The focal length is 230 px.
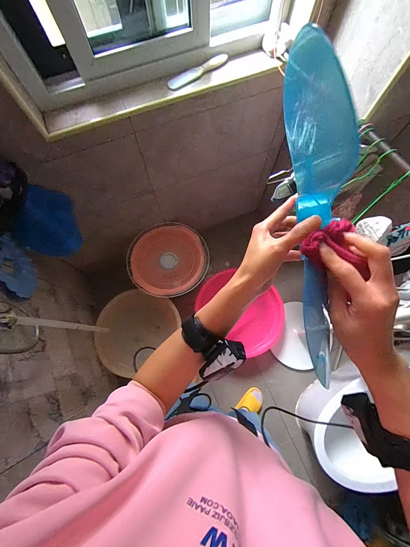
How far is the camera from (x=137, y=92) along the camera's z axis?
76.7cm

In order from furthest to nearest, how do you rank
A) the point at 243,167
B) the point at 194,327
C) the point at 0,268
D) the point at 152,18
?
the point at 243,167
the point at 0,268
the point at 152,18
the point at 194,327

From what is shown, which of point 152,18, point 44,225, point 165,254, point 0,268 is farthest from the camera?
point 165,254

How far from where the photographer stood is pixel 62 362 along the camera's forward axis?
907 millimetres

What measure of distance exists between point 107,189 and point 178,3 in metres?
0.637

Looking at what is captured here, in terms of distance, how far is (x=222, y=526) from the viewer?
0.196 m

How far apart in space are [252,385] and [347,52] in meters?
1.463

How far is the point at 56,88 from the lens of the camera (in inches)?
28.03

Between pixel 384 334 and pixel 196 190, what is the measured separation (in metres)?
1.104

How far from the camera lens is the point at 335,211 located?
0.906m

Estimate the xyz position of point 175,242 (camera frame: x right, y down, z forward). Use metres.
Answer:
(-0.163, -0.171, 1.277)

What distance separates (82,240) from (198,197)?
625 mm

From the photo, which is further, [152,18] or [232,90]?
[232,90]

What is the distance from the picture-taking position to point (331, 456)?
0.887 m

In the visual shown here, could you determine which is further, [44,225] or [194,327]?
[44,225]

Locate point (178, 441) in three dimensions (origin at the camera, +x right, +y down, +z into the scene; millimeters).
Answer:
(-33, 203, 278)

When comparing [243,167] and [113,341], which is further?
[113,341]

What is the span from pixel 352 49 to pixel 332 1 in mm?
145

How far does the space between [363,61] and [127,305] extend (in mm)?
1354

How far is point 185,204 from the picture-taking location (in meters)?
1.256

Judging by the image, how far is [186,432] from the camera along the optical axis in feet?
0.974

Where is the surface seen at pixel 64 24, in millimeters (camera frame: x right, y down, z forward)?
(-353, -625, 577)

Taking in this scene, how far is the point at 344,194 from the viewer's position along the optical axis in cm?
90.9
